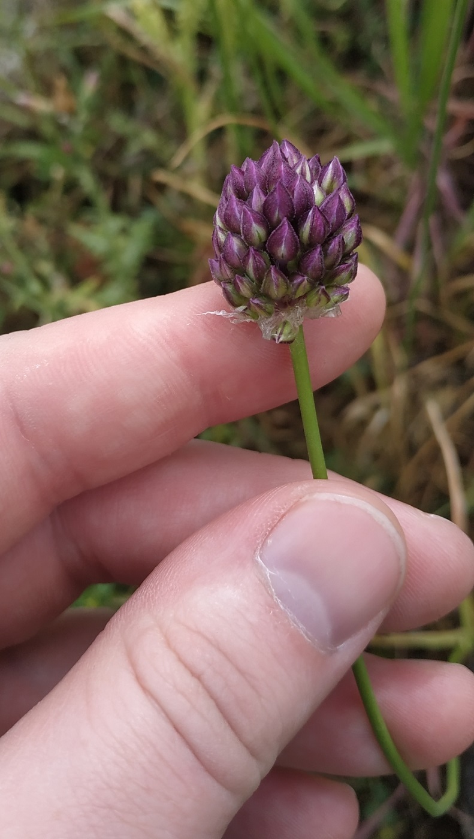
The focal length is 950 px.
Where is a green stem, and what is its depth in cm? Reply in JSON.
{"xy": [360, 662], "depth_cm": 11.7}
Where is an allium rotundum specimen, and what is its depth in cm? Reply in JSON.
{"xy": [284, 239], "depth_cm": 10.1}
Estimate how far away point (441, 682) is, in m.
0.142
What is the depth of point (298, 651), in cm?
10.7
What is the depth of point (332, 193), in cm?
10.5
